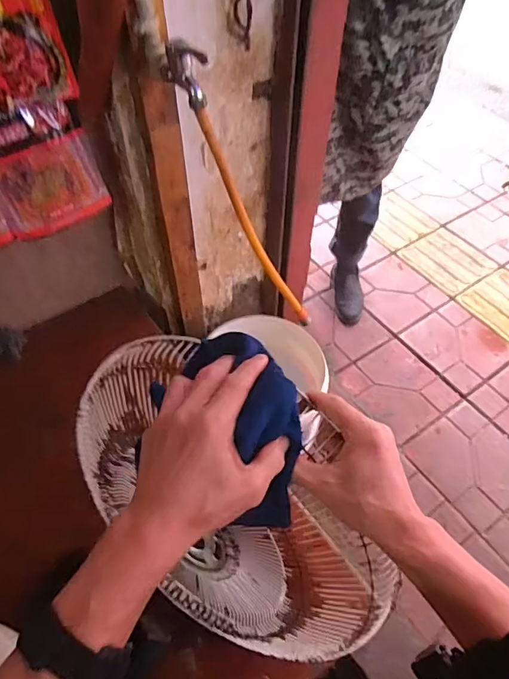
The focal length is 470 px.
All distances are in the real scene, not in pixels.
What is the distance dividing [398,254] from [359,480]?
1.533m

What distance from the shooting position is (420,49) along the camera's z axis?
90.1cm

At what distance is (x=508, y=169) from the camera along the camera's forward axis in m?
2.058

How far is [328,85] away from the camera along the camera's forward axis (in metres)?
0.872

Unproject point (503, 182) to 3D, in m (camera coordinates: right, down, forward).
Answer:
(1.071, -0.676, 2.020)

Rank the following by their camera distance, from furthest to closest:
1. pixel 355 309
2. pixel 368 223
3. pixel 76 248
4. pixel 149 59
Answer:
pixel 355 309, pixel 368 223, pixel 76 248, pixel 149 59

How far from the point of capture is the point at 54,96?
0.640 meters

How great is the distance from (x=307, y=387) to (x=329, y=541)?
69.1cm

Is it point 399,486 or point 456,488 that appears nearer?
point 399,486

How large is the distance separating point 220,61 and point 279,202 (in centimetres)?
31.1

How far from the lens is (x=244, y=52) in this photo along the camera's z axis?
750 millimetres

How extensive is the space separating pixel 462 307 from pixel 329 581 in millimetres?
1387

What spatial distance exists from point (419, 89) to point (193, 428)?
944 millimetres

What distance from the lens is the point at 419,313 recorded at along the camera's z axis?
1.628m

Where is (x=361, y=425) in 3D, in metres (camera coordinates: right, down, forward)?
(0.090, 0.073, 0.395)

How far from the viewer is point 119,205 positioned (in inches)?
35.58

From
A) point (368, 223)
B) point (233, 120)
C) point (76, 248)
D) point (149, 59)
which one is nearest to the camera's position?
point (149, 59)

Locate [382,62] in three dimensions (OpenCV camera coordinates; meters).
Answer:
(0.242, -0.526, 0.894)

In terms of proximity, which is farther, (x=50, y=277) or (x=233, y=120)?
(x=50, y=277)

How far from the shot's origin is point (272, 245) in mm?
1076

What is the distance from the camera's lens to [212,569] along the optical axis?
53.3 cm

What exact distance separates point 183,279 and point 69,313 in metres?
0.261

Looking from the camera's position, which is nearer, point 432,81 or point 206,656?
point 206,656
